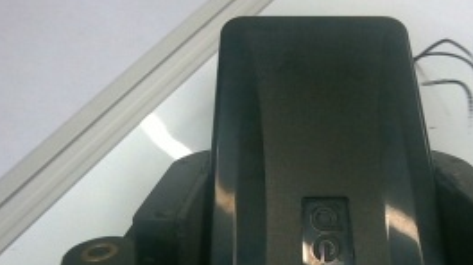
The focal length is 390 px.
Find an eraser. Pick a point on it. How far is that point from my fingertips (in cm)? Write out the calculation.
Where the fingertips would meet: pixel (318, 206), depth: about 11.2 cm
Eraser: pixel (316, 203), depth: about 7.6 cm
Forward = object depth - fingertip depth = 7.6 - 11.2 = -3.6 cm
Right of the fingertips: about -0.3 cm
Down from the fingertips: about -0.3 cm
Straight-line distance = sqrt(forward^2 + right^2 + down^2) = sqrt((-3.6)^2 + (-0.3)^2 + (-0.3)^2) = 3.6 cm
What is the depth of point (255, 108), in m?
0.082
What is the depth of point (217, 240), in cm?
7.5
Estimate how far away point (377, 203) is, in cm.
7.6
